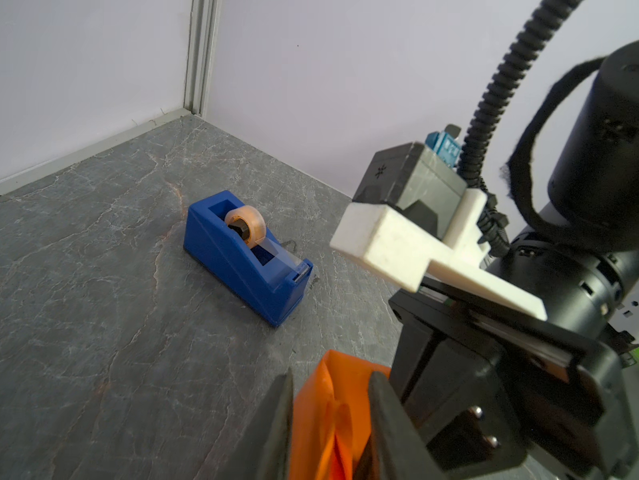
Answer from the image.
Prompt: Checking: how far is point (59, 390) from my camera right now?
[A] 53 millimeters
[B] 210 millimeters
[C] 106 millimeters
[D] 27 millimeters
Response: [B]

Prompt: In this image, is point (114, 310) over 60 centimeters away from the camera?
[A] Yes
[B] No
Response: [B]

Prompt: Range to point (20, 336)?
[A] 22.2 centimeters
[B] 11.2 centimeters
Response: [A]

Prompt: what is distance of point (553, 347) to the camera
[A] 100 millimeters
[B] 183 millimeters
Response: [A]

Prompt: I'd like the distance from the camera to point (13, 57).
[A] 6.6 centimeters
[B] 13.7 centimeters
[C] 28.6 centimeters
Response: [C]

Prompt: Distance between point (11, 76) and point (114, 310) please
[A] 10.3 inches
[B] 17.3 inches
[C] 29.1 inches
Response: [A]

